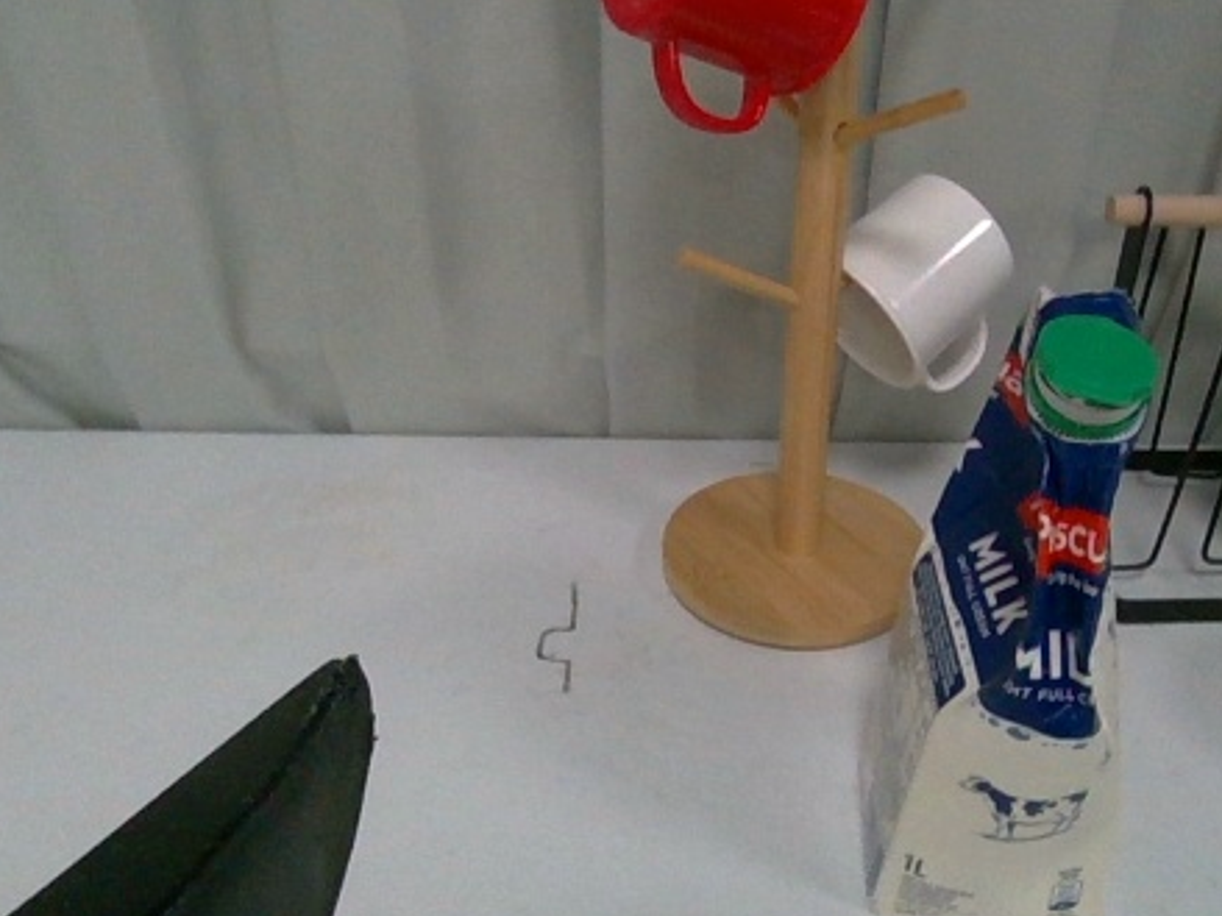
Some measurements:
The green cap — how wide is it in reality in metres? 0.030m or so.
Guess how far the green cap is from the lens. Use metres. It's roughly 0.265m from the lens.
